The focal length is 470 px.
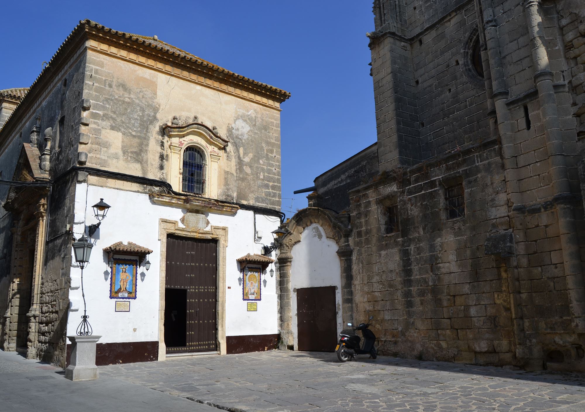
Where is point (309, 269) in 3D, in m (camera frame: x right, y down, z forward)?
(0.49, 1.87, 13.80)

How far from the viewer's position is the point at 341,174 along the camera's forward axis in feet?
71.4

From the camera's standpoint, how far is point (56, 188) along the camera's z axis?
1253 centimetres

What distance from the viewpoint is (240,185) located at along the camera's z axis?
47.9 ft

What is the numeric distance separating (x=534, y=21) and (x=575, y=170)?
2.99m

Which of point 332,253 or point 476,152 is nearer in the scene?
point 476,152

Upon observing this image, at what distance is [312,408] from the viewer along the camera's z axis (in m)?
5.69

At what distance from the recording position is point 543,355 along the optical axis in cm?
816

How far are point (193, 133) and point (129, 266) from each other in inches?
170

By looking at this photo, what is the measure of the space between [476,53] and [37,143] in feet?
44.6

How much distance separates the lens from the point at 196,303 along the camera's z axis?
13008mm

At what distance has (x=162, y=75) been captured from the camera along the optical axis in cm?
1361

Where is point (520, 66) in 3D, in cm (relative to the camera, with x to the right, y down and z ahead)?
(444, -272, 915)

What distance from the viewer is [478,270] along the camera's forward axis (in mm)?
9445

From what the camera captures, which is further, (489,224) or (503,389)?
(489,224)

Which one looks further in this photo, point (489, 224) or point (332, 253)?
point (332, 253)

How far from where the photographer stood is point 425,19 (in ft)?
48.9

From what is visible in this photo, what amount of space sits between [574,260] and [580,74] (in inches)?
132

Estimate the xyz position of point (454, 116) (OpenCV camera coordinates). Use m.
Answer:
(4.73, -2.60, 13.71)

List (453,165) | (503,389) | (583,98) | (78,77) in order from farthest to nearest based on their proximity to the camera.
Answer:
(78,77), (453,165), (583,98), (503,389)

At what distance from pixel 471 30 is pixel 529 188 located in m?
6.68

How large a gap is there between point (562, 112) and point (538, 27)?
1.75 meters

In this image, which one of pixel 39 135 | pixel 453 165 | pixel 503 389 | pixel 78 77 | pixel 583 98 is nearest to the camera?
pixel 503 389
